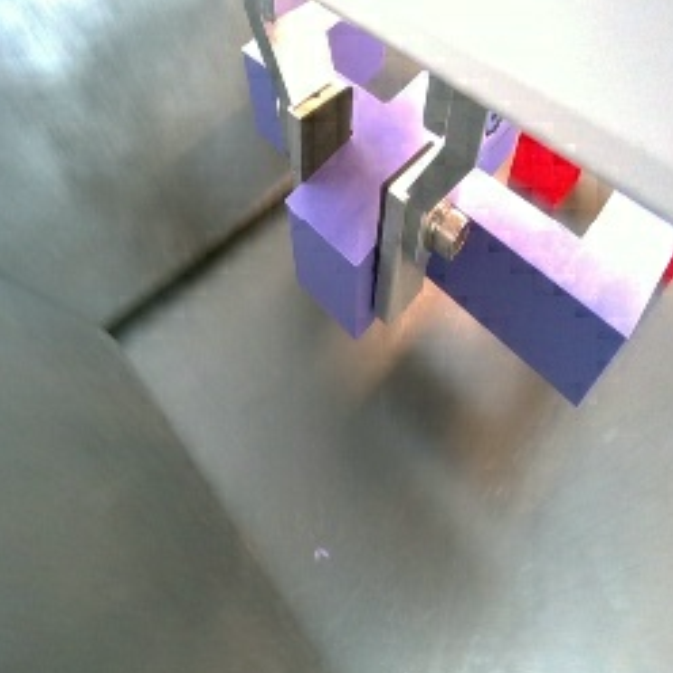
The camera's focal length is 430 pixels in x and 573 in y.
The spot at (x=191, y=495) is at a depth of one hundred fifty millimetres.
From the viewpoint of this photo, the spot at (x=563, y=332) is one hundred thirty-three millimetres away.
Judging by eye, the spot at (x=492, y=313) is one hundred fifty-two millimetres from the camera.
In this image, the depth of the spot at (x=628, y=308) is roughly one hundred twenty-five millimetres.
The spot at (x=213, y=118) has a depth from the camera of two hundred twenty-four millimetres.
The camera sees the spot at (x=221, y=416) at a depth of one hundred eighty-three millimetres.
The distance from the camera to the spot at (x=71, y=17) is one hundred ninety-four millimetres.
